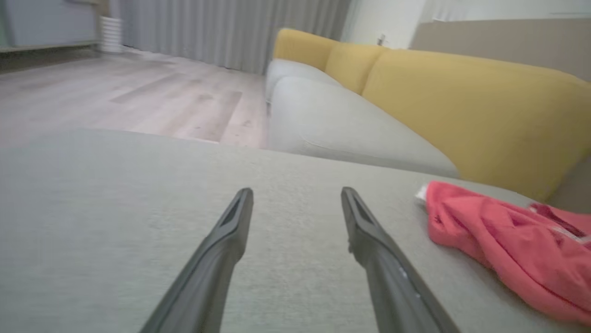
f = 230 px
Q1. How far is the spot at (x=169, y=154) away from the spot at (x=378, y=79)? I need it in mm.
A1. 1428 millimetres

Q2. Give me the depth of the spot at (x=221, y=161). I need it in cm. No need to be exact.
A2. 33 centimetres

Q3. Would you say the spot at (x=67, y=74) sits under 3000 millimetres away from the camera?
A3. Yep

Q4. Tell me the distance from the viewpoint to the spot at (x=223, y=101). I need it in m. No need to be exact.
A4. 1.85 metres

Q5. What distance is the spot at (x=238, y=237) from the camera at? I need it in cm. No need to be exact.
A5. 8 centimetres

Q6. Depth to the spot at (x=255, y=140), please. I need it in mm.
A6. 1335 millimetres

